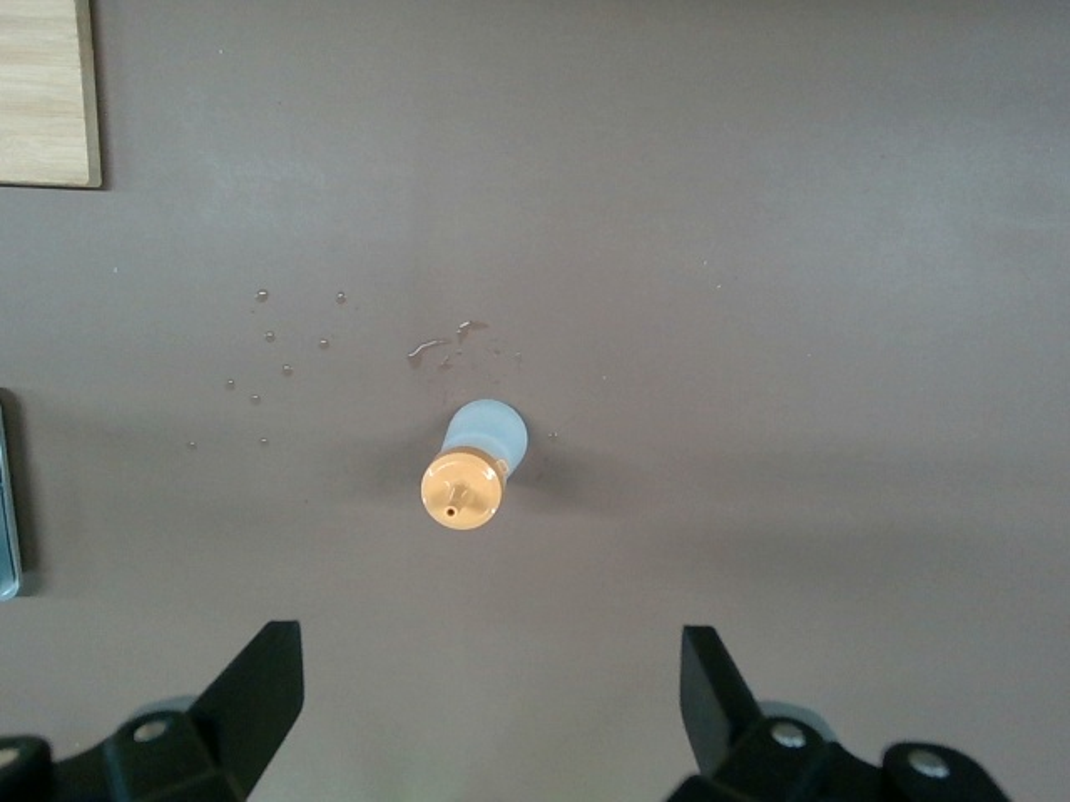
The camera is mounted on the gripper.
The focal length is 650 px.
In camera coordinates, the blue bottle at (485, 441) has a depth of 0.462 m.
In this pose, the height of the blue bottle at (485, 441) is 0.191 m.
